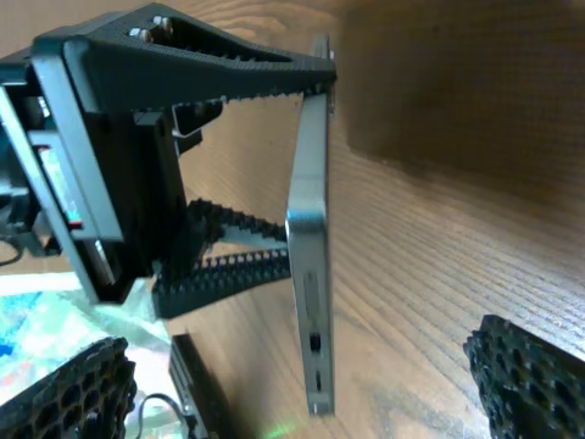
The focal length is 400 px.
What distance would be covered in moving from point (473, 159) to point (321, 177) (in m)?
0.122

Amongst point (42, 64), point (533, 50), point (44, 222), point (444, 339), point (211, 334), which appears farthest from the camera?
point (211, 334)

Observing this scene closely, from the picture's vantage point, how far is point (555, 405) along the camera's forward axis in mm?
63

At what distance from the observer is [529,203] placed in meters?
0.158

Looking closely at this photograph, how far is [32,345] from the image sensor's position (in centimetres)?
83.8

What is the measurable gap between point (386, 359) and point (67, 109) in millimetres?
195

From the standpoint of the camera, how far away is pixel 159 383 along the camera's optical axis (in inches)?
39.84

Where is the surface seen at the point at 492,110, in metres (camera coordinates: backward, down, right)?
(-0.172, -0.047, 0.087)

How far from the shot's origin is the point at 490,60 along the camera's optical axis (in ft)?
0.567

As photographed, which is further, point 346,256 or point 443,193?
point 346,256

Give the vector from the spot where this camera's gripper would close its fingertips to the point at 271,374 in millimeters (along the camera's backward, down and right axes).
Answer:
(-242, 98, -16)

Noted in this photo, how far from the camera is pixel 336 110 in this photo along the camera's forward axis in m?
0.268

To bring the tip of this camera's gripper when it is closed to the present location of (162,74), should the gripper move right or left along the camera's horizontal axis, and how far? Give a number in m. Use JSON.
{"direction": "left", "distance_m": 0.034}

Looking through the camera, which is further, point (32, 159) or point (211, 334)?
point (211, 334)

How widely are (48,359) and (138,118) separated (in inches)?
36.55

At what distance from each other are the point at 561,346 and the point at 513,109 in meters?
0.094

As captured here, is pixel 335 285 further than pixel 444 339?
Yes

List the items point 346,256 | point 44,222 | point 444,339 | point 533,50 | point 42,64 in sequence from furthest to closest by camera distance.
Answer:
point 346,256 → point 444,339 → point 533,50 → point 44,222 → point 42,64

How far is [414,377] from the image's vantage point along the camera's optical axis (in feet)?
0.671

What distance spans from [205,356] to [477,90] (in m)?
0.425

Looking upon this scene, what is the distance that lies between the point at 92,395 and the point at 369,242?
0.605ft

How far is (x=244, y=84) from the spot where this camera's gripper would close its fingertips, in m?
0.081

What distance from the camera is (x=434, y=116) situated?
0.199 meters

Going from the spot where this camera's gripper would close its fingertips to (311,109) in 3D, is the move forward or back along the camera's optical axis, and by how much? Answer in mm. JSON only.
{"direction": "forward", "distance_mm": 23}

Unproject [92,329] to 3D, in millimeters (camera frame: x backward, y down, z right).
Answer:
(-887, 251, -456)

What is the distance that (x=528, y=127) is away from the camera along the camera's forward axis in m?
0.158

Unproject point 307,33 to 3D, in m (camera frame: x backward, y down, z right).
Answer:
(-0.303, -0.143, 0.012)
